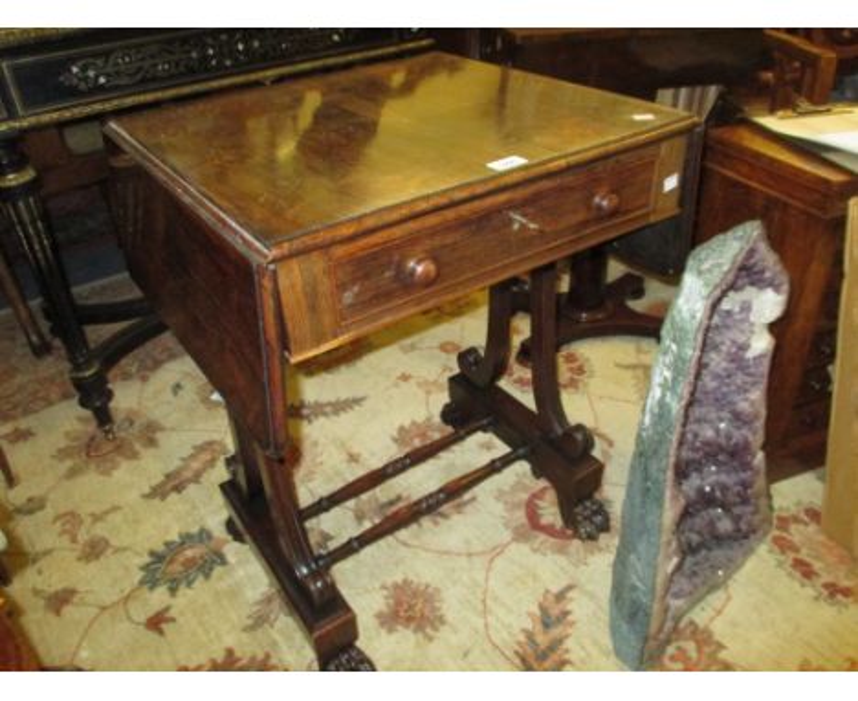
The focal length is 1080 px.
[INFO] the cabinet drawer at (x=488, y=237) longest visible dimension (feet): 1.4
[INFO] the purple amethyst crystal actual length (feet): 2.0
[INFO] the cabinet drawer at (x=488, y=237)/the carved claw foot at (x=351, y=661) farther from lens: carved claw foot
